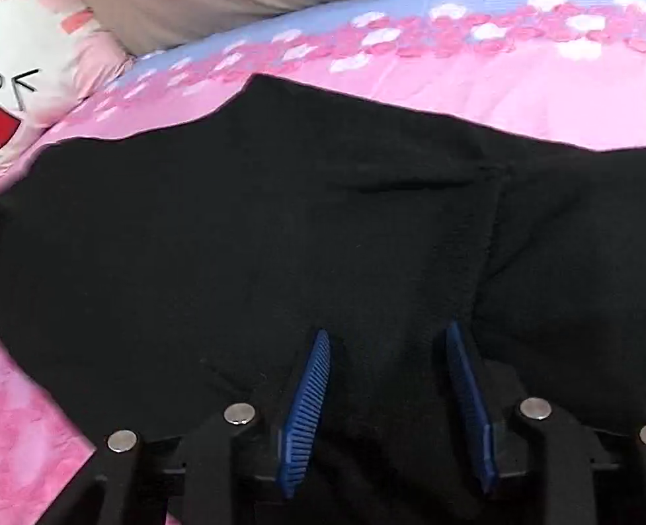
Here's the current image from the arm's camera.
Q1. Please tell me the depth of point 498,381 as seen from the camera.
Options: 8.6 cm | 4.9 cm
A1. 8.6 cm

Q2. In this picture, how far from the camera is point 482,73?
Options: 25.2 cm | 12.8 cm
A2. 25.2 cm

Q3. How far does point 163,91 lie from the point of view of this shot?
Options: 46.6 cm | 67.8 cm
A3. 46.6 cm

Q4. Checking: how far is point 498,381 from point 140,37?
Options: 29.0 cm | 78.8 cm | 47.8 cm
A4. 78.8 cm

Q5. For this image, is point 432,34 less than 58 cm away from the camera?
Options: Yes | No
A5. Yes

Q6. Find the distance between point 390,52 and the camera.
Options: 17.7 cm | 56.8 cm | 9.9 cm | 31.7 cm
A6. 31.7 cm

